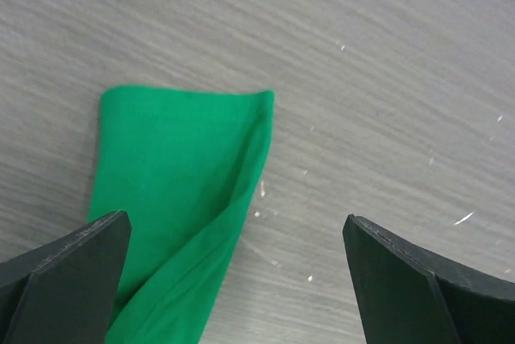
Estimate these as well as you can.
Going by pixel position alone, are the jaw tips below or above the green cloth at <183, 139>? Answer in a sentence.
The jaw tips appear below the green cloth at <183, 139> in the photo.

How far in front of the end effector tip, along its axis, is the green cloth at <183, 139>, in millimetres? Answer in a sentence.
The green cloth at <183, 139> lies ahead of the gripper tips, along the gripper axis, by 76 mm.

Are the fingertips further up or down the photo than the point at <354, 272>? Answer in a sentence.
The fingertips are further up in the photo.

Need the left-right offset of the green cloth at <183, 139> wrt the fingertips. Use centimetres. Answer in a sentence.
Laterally, the green cloth at <183, 139> lies away from the gripper tips by 3.1 cm left.

